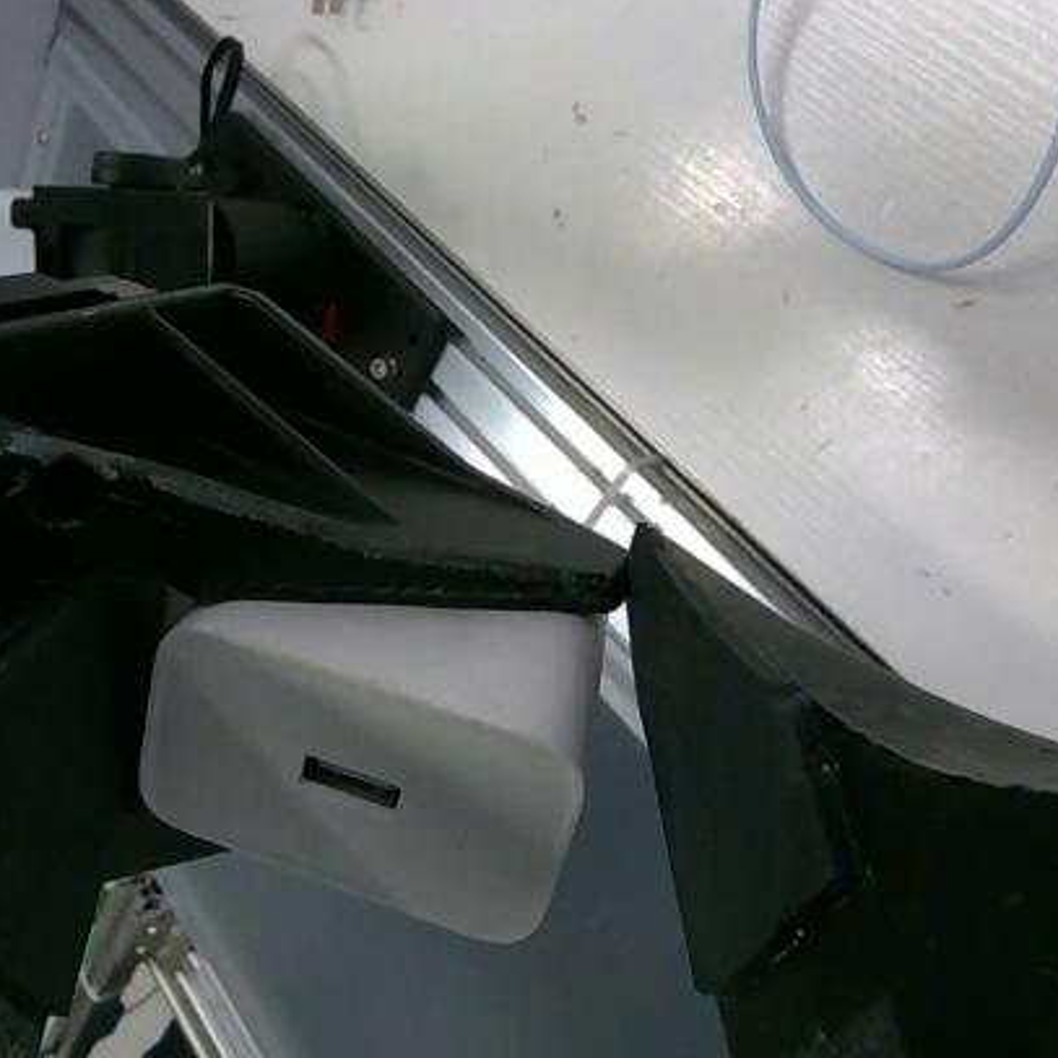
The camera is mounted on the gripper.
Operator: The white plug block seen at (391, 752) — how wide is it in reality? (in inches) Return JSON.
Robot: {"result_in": 1.4}
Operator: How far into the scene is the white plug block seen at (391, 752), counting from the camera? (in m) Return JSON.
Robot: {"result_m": 0.119}
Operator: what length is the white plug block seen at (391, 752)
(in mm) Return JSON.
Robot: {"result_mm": 53}
